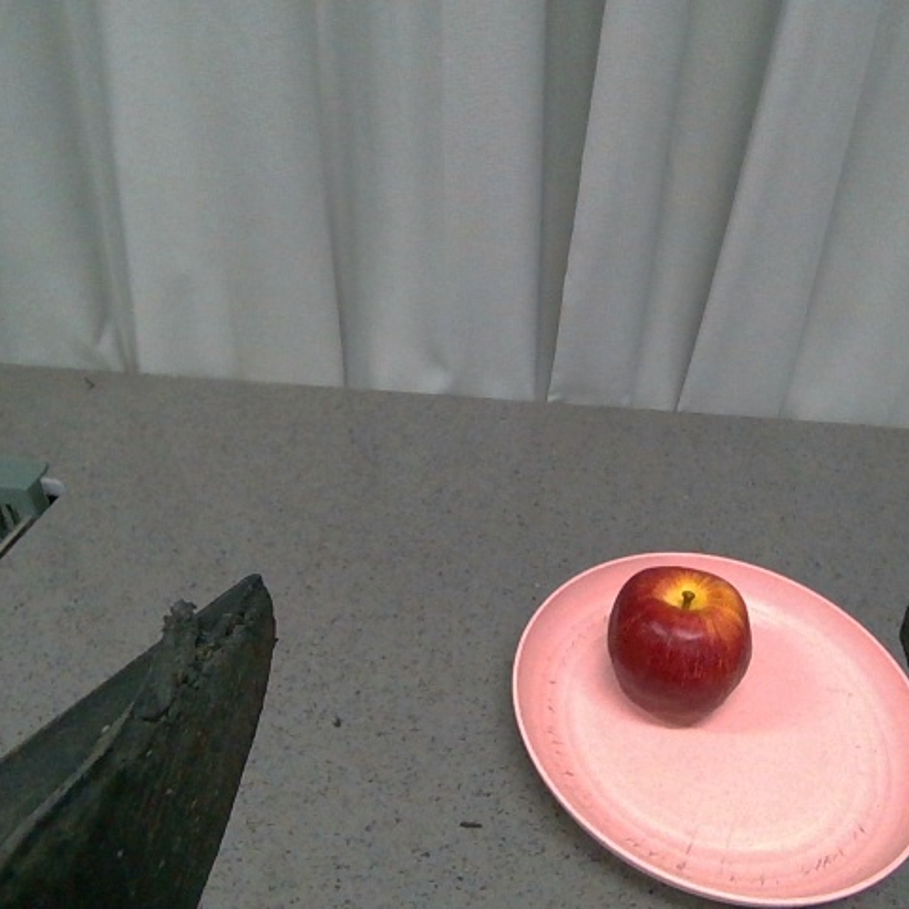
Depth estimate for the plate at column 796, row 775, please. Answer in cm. Approximately 39.9cm.
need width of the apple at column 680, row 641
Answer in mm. Maybe 75mm.
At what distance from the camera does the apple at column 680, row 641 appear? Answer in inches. The camera is 15.4in from the apple at column 680, row 641.
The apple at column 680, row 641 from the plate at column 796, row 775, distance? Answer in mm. The distance is about 98mm.
